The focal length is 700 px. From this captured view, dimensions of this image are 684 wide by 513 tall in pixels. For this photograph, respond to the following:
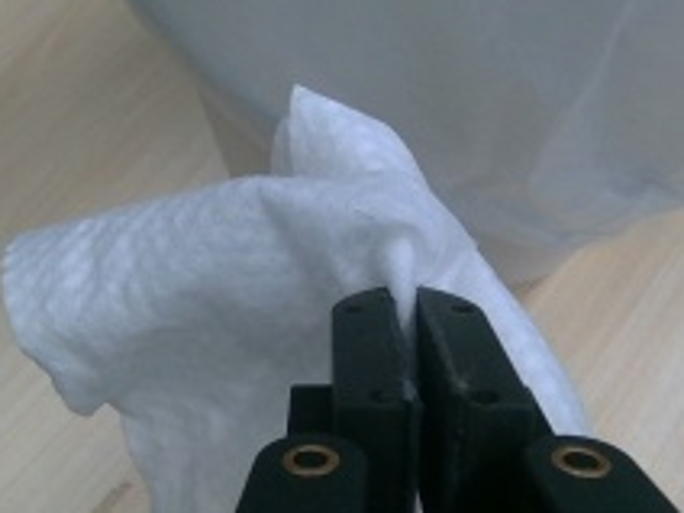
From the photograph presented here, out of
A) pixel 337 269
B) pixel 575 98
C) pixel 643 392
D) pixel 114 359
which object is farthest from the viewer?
pixel 643 392

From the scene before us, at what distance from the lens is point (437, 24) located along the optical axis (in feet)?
0.54

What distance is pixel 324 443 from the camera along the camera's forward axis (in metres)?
0.07

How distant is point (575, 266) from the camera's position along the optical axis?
34.8cm

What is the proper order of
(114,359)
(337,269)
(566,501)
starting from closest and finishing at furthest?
(566,501) < (337,269) < (114,359)

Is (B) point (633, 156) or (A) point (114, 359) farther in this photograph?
(B) point (633, 156)

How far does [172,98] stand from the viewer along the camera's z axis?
0.39m

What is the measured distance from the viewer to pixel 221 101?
0.21 m

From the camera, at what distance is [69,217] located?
0.36 metres

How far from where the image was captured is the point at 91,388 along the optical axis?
6.31 inches

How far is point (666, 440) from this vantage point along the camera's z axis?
0.31 meters

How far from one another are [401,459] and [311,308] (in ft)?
0.22

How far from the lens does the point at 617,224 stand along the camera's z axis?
24.2cm

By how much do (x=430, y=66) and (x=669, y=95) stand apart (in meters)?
0.06

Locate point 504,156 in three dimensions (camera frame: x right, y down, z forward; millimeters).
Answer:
(47, -28, 203)

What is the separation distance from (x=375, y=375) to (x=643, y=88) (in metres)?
0.13

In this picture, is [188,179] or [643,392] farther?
[188,179]

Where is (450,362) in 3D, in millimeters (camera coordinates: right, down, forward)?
(13, 13, 84)

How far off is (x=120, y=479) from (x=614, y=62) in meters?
0.26

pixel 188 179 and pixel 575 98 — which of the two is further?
pixel 188 179

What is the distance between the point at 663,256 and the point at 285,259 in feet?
0.90

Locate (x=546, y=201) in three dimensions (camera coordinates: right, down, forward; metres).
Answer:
(0.064, -0.017, 0.222)

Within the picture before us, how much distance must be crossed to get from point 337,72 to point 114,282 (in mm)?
77
